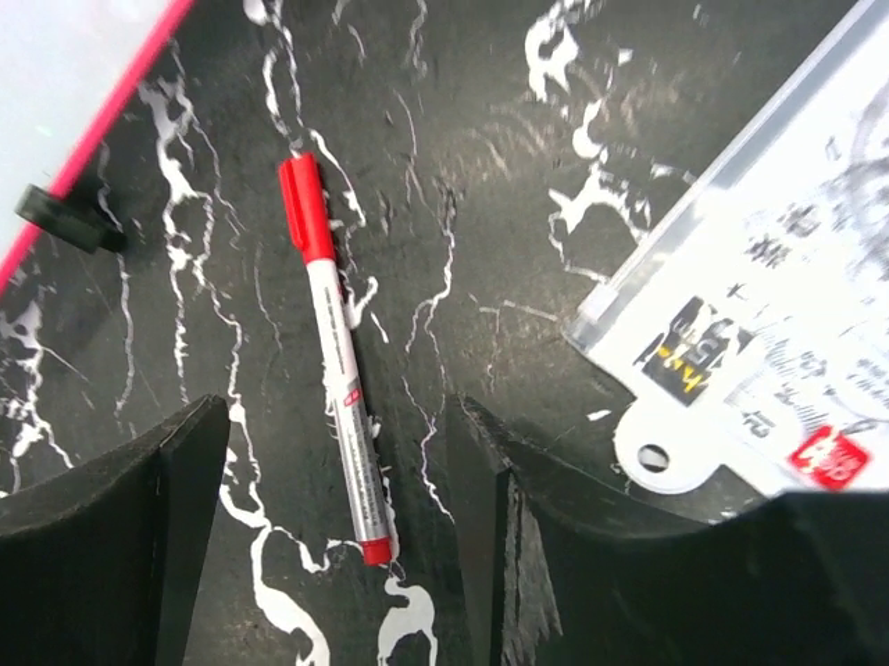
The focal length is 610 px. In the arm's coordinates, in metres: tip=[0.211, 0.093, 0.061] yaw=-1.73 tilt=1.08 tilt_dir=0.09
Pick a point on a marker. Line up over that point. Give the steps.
Marker: at (309, 222)
Spot straight below the gripper: (405, 415)
Gap right in the image ≈ -0.032 m
Gap up in the image ≈ 0.067 m
Image right, in the arm's axes = (cos(yaw), sin(yaw)) = (cos(-1.73), sin(-1.73)) = (-0.159, -0.987)
Image up, in the arm's axes = (-sin(yaw), cos(yaw)) = (0.987, -0.159)
Move = gap right * image right + gap up * image up = -0.032 * (-0.159, -0.987) + 0.067 * (0.987, -0.159) = (0.071, 0.021) m
Target = tip + move = (0.211, 0.093) + (0.071, 0.021) = (0.282, 0.114) m
Distance to move = sqrt(0.071^2 + 0.021^2) = 0.074 m
Lined up before moving (within 0.02 m)? 0.074 >= 0.02, so no
